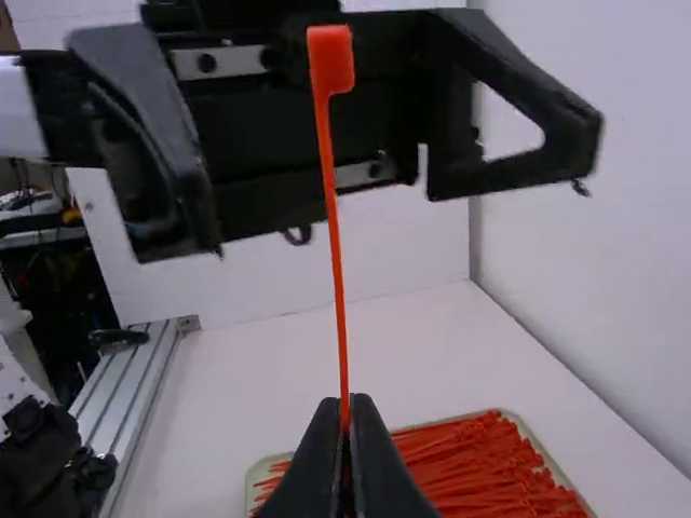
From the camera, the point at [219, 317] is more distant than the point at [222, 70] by 76.9 centimetres.
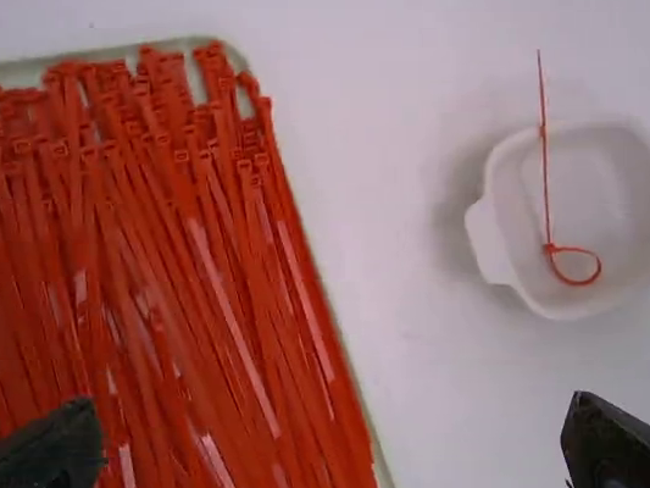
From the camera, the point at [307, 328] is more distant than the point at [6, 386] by 5.6 centimetres.
